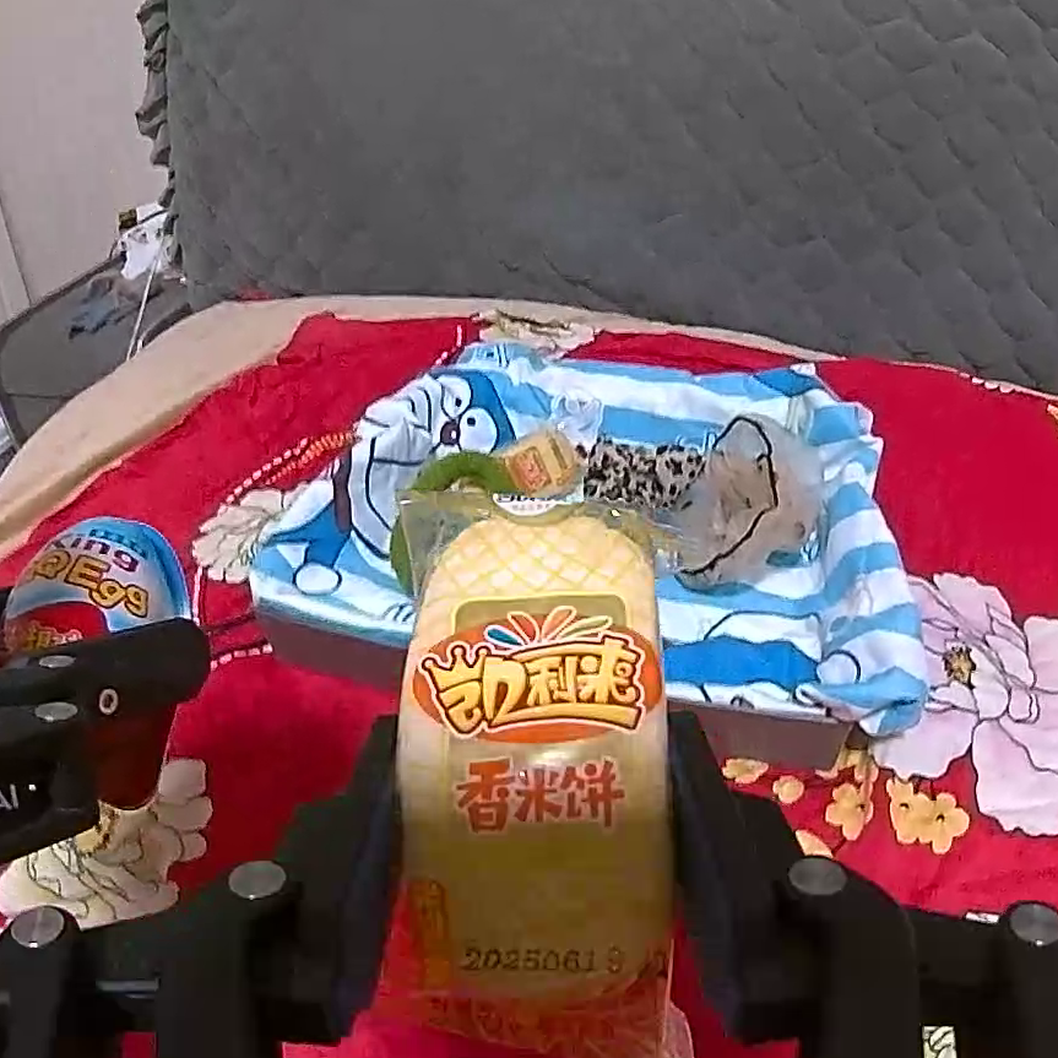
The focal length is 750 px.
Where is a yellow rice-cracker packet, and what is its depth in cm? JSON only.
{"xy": [536, 915], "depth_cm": 9.6}
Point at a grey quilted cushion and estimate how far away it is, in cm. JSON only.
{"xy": [842, 68], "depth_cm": 52.7}
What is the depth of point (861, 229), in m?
0.60
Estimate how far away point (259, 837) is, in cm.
30.8
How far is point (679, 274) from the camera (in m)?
0.68
